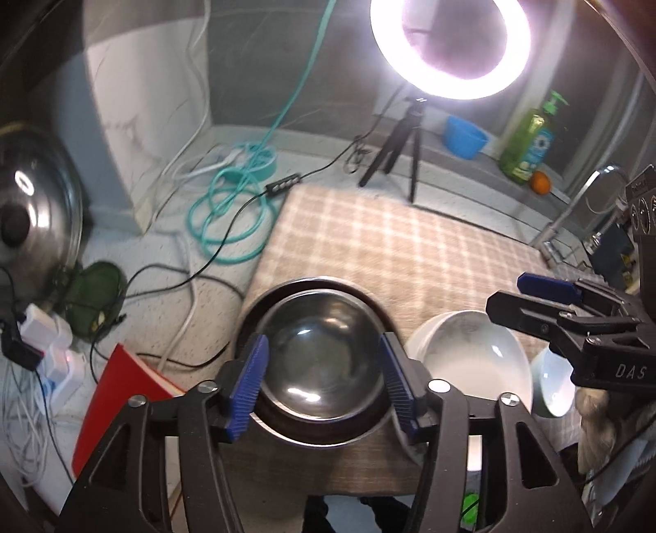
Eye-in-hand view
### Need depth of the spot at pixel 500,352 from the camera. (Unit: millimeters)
The depth is 248 mm.

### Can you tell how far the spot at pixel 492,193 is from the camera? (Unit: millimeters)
Close to 504 mm.

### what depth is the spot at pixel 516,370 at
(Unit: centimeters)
About 23.1 cm from the camera.

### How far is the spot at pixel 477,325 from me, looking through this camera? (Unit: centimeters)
Close to 25.7 cm.

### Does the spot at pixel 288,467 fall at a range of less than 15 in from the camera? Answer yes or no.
yes

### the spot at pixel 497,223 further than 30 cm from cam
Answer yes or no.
yes

